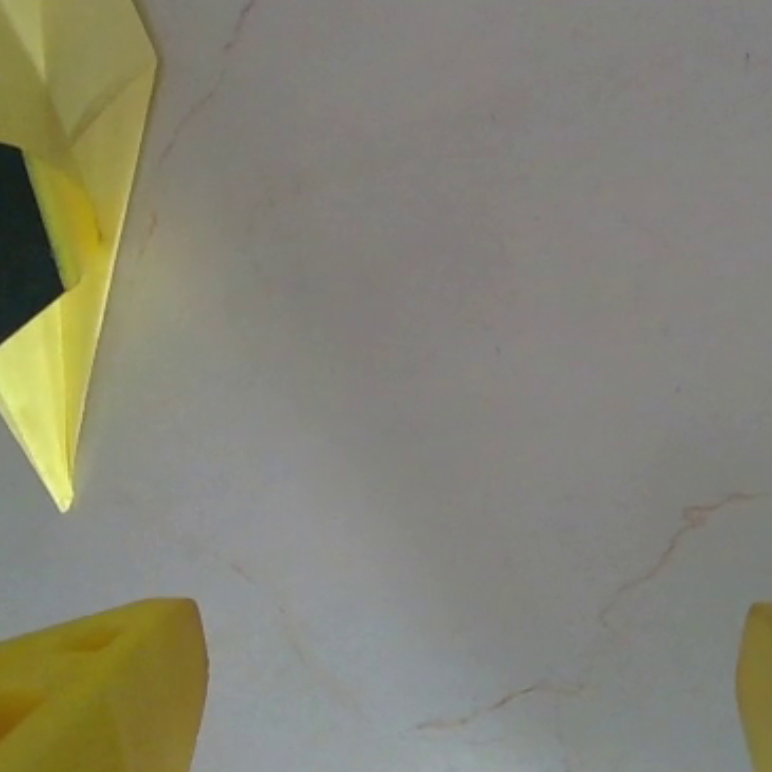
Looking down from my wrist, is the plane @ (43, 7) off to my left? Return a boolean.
True

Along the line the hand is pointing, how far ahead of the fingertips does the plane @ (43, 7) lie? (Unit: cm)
Approximately 20.5 centimetres.

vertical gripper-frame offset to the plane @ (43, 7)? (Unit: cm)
Shift 5.1 centimetres up to line up.

